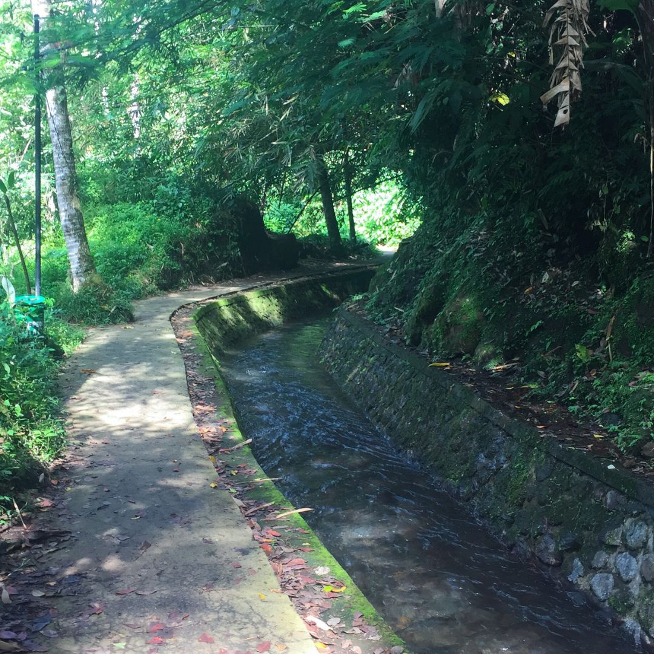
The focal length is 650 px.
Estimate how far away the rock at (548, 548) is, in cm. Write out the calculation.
Opposite edges: (548, 534), (548, 565)
Actual size ~ 23.4 cm
Apparent size = 565 - 534 = 31 px
Depth = focal length * actual size / apparent size = 650 * 23.4 / 31 = 490.6 cm
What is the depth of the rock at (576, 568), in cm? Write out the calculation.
Opposite edges: (578, 558), (571, 581)
Actual size ~ 17.3 cm
Apparent size = sqrt((578 - 571)**2 + (581 - 558)**2) = 24 px
Depth = focal length * actual size / apparent size = 650 * 17.3 / 24 = 468.5 cm
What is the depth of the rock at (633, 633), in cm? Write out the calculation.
Opposite edges: (623, 621), (641, 642)
Actual size ~ 16.8 cm
Apparent size = sqrt((641 - 623)**2 + (642 - 621)**2) = 28 px
Depth = focal length * actual size / apparent size = 650 * 16.8 / 28 = 390.0 cm
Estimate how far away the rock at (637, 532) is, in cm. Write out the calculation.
Opposite edges: (635, 519), (635, 549)
Actual size ~ 19.1 cm
Apparent size = 549 - 519 = 30 px
Depth = focal length * actual size / apparent size = 650 * 19.1 / 30 = 413.8 cm
